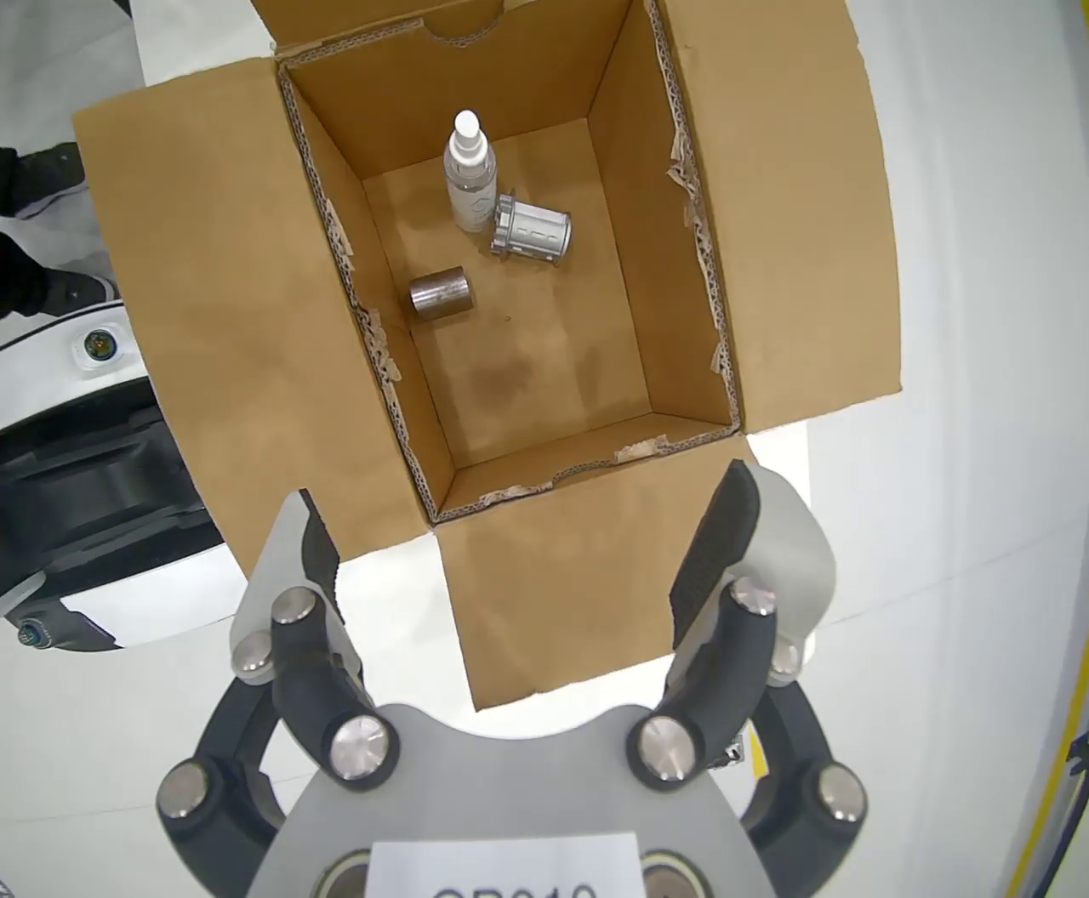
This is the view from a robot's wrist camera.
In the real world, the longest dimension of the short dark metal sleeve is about 5.5cm.
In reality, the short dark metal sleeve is 3.9cm wide.
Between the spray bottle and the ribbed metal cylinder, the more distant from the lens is the ribbed metal cylinder.
